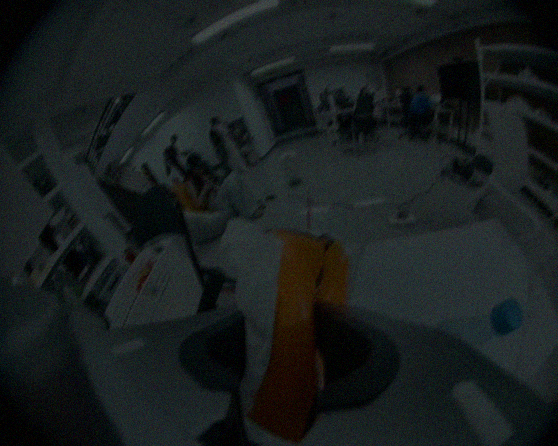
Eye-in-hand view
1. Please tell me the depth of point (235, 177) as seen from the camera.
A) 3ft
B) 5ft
B) 5ft
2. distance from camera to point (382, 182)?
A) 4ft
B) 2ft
A) 4ft
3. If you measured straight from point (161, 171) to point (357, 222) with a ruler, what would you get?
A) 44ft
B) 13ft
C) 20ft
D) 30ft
C) 20ft
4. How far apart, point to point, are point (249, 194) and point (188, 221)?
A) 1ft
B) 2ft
B) 2ft
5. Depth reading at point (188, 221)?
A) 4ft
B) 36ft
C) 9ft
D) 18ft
A) 4ft
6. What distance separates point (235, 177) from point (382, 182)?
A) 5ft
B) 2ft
A) 5ft
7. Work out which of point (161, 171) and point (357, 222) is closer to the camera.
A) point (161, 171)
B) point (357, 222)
B) point (357, 222)
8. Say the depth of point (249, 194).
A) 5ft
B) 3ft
A) 5ft
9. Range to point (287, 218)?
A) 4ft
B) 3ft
A) 4ft
